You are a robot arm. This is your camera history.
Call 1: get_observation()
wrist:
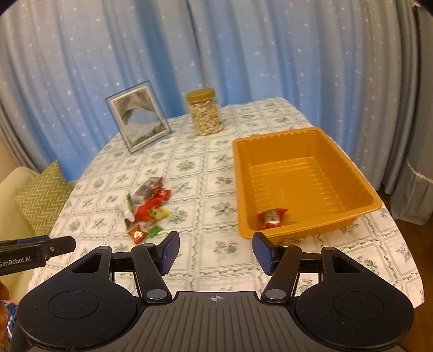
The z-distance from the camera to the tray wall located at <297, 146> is 438 mm.
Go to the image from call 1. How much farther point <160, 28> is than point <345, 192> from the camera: 373 mm.
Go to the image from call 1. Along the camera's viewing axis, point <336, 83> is 748 mm out.
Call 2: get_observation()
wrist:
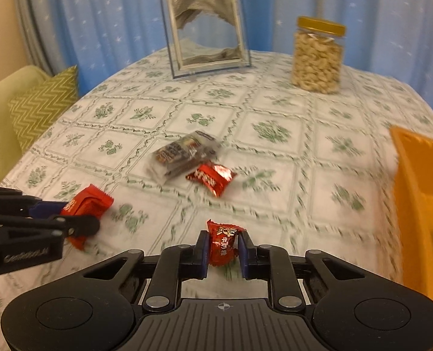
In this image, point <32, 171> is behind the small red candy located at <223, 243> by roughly 141 mm.
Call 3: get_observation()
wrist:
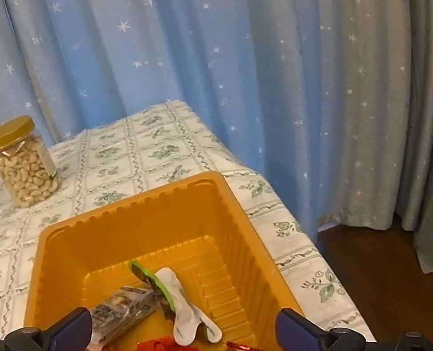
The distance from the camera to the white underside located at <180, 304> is 269 mm.
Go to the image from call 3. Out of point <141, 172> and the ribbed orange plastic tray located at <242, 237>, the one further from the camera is point <141, 172>.
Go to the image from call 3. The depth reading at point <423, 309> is 979 mm.
